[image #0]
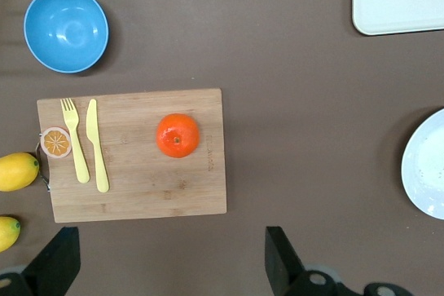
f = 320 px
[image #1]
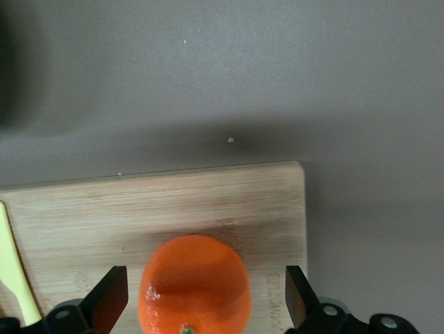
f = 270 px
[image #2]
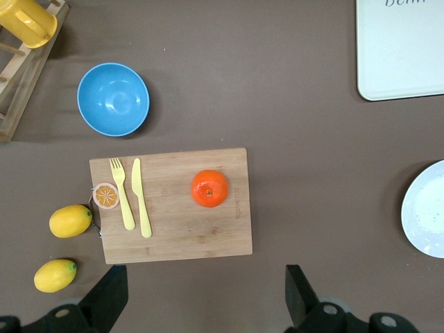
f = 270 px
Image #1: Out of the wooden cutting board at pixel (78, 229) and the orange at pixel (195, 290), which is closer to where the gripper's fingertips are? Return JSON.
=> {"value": "orange"}
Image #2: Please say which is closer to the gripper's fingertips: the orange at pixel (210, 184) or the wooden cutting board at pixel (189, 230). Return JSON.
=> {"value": "orange"}
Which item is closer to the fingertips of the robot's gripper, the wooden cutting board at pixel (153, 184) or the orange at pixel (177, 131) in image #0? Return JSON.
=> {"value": "orange"}
